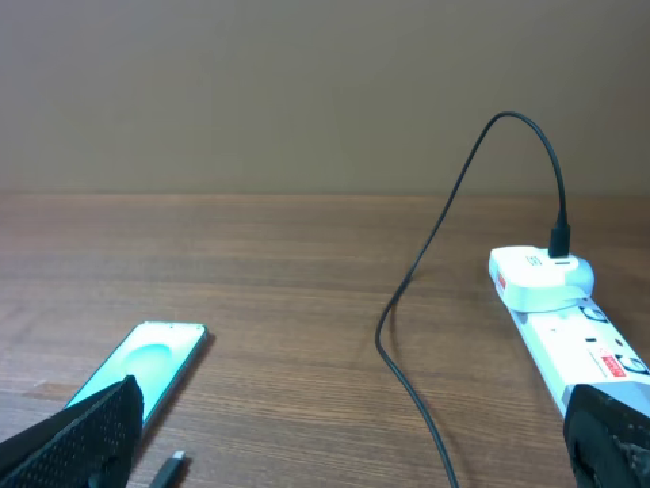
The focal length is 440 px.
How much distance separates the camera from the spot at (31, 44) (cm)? around 62.6 cm
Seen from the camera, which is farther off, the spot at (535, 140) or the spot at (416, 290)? the spot at (535, 140)
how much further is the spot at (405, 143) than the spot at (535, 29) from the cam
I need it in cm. around 9.6 cm
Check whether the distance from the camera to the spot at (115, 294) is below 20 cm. no
